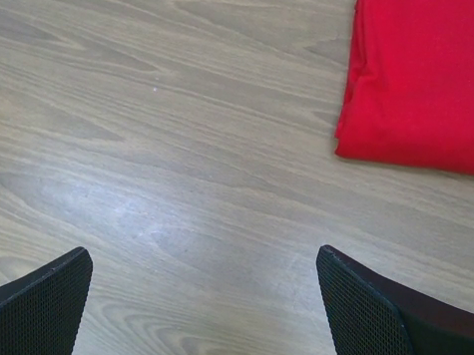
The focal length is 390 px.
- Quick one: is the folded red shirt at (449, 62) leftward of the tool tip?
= no
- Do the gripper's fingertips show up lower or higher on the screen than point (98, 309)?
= higher
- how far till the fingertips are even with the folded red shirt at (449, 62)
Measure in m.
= 0.192
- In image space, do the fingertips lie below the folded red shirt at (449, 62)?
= yes
